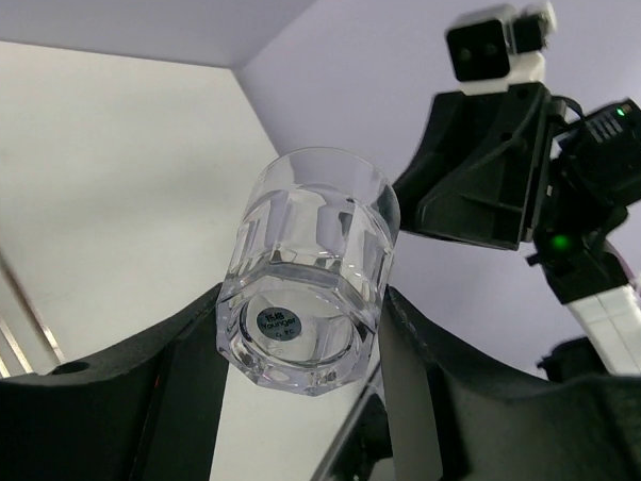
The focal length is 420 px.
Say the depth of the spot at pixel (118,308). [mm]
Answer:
478 mm.
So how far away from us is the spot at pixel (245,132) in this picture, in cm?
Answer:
83.7 cm.
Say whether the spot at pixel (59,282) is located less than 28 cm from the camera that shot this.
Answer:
No.
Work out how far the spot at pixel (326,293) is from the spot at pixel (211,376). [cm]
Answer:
4.0 cm.
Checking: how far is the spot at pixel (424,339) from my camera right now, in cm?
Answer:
9.3 cm.
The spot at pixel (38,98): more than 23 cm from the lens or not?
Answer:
Yes.
